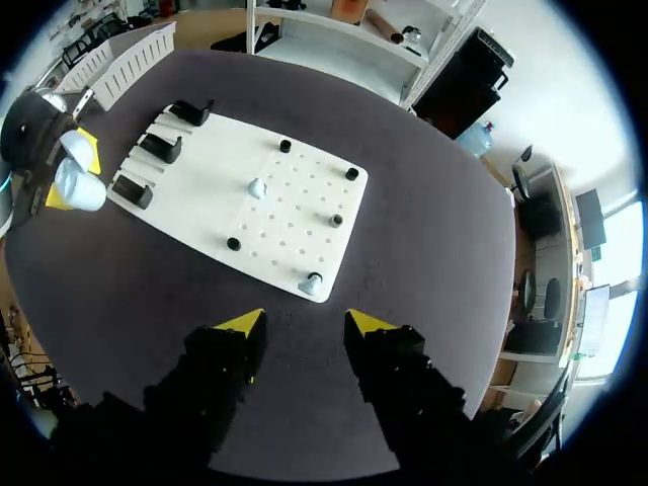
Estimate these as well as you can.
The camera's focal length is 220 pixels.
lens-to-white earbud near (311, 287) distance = 168 mm
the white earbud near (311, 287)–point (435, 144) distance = 320 mm
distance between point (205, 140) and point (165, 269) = 153 mm
